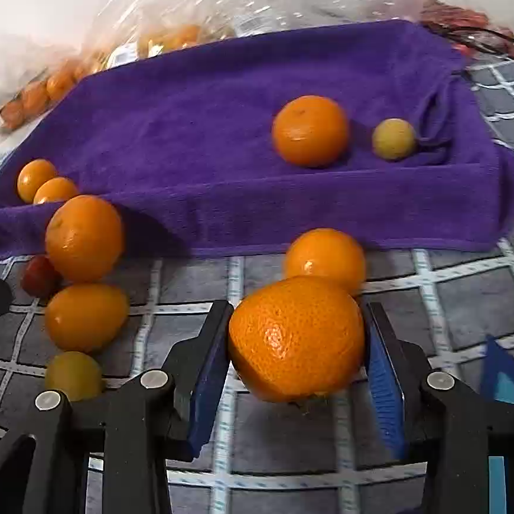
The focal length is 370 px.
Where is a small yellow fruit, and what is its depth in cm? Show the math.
Pixel: (393, 139)
Opposite edges: (372, 143), (415, 135)
Apparent size = sqrt((415 - 372)**2 + (143 - 135)**2) = 44 px
Real size ~ 2.4 cm
Distance = focal length * real size / apparent size = 370 * 2.4 / 44 = 20.2 cm
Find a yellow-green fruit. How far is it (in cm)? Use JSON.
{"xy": [74, 375], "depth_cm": 11.6}
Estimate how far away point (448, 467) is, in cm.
4.9
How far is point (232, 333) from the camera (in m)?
0.100
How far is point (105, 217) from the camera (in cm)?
14.1
